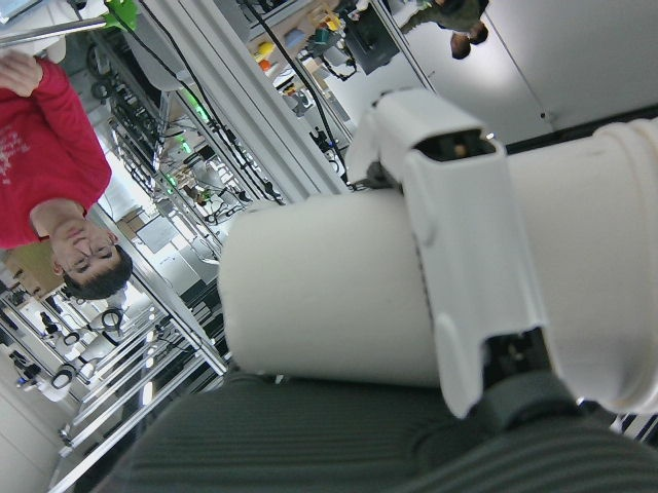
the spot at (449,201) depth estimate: 8.2 cm
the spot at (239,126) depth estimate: 50.0 cm
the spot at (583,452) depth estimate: 7.1 cm
